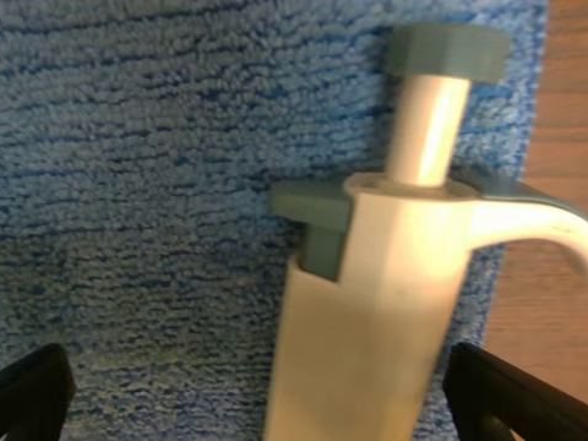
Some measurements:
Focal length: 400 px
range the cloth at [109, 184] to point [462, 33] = 75 mm
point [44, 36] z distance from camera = 75 mm
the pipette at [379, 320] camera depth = 79 mm
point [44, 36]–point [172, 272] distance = 57 mm
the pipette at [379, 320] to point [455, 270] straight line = 17 mm
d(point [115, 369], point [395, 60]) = 98 mm
